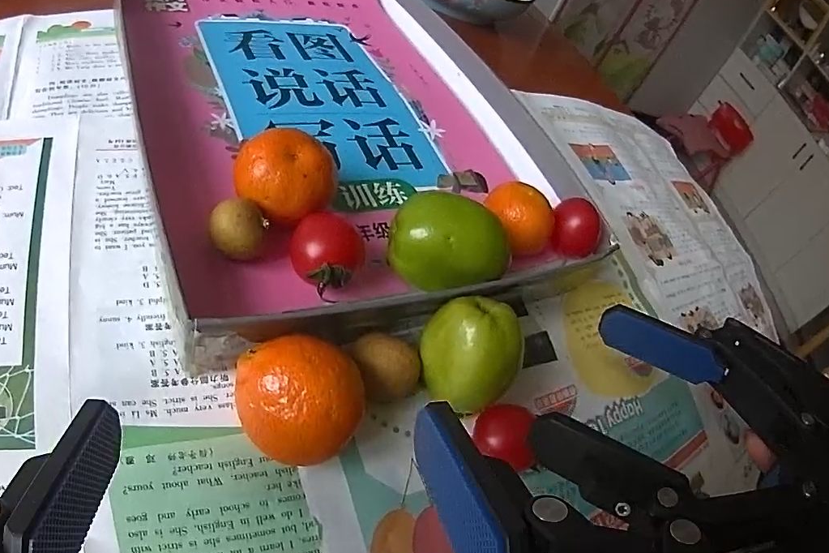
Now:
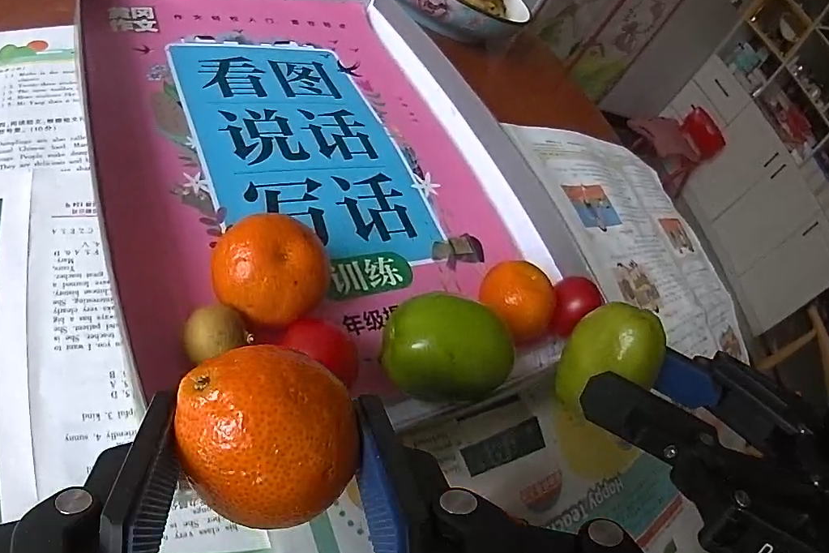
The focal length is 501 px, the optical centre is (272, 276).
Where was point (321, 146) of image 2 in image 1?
[333, 96]
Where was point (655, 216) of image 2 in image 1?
[668, 179]
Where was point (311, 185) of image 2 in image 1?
[325, 125]
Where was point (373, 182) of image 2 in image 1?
[382, 125]
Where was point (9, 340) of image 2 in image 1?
[54, 242]
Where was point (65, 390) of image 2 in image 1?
[102, 281]
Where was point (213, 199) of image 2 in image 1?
[237, 133]
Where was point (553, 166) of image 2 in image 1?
[560, 127]
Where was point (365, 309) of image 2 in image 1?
[373, 221]
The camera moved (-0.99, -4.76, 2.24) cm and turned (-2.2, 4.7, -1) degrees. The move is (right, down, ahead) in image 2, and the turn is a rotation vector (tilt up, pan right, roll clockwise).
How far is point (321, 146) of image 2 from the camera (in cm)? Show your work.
Match in image 1: (333, 96)
Lens distortion: too large to triangulate
Depth by eye ~ 25.1 cm
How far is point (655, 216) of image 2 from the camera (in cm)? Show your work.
Match in image 1: (668, 179)
Lens distortion: too large to triangulate
Depth by eye ~ 38.1 cm
